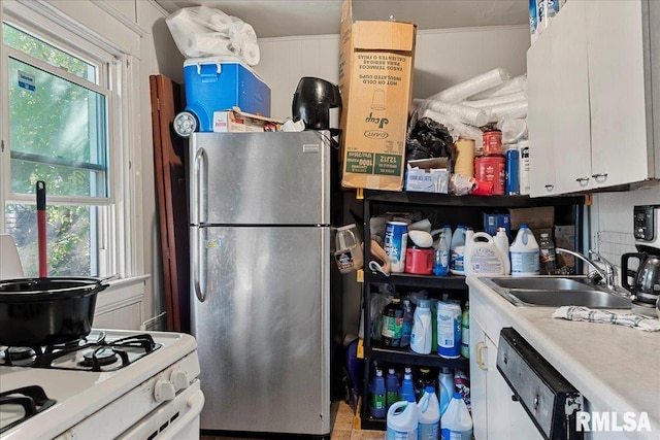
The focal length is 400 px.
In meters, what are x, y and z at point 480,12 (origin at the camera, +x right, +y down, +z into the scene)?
(0.92, -1.27, 2.46)

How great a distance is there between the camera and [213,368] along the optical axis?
210 centimetres

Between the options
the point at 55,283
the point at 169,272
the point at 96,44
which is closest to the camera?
the point at 55,283

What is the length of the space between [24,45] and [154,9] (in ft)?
3.05

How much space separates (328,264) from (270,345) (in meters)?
0.51

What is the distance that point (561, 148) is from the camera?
162 centimetres

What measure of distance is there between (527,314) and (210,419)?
1.68m

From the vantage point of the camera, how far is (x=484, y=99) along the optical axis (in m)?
2.33

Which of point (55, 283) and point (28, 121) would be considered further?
point (28, 121)

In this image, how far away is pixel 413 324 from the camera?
2.26m

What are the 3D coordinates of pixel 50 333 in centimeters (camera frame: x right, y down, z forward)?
(-68, 27, 97)

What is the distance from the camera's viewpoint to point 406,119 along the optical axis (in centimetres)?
217

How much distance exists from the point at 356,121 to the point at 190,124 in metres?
0.97

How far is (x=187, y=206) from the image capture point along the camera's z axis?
102 inches

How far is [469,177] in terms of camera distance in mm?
2133

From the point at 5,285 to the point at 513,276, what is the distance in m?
1.98

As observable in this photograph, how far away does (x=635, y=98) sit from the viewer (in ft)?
3.75

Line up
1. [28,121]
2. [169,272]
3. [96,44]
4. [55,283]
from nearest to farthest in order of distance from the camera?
[55,283] < [28,121] < [96,44] < [169,272]

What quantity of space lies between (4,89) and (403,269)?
1932 millimetres

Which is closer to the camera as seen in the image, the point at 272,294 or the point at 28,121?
the point at 28,121

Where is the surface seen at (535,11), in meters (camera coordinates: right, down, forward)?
(0.98, -0.99, 1.91)

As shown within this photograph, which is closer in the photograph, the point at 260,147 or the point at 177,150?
the point at 260,147

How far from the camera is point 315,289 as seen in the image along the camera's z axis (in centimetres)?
206
